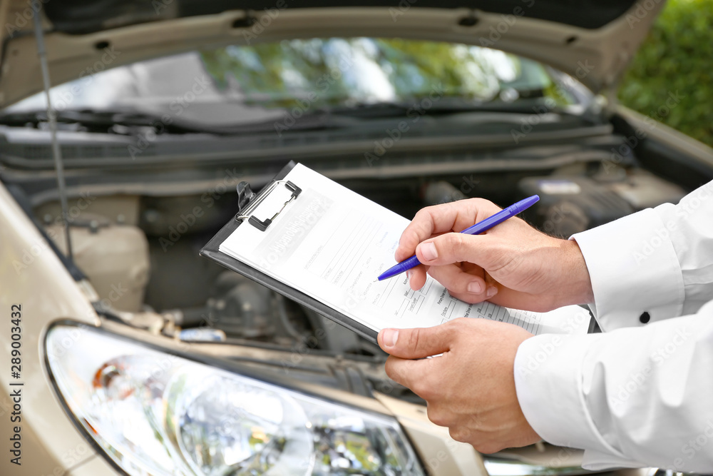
- Which is the more faraway one, the shirt cuff at x=558, y=391 or the blue pen at x=468, y=230?
- the blue pen
- length the white paper form at x=354, y=258 please
- around 0.277 meters
